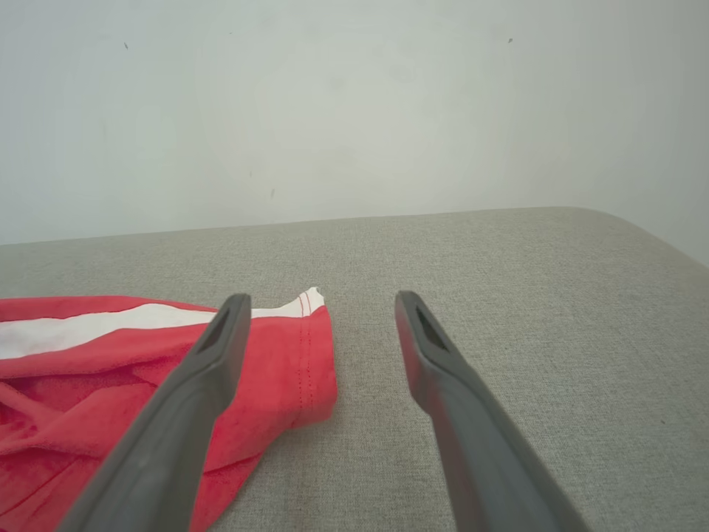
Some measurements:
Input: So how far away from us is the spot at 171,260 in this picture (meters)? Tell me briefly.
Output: In this image, the depth of the spot at 171,260 is roughly 0.39 m.
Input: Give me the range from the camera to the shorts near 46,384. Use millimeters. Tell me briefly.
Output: The shorts near 46,384 lies at roughly 198 mm from the camera.
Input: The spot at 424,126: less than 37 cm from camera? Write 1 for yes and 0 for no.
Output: 0
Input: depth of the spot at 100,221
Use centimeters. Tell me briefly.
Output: The estimated depth of the spot at 100,221 from the camera is 67 cm.
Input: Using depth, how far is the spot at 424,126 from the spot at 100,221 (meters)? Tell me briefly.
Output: The real-world distance between the spot at 424,126 and the spot at 100,221 is approximately 0.62 m.
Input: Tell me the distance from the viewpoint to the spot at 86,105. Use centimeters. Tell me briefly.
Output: Looking through the camera, the spot at 86,105 is about 58 cm away.
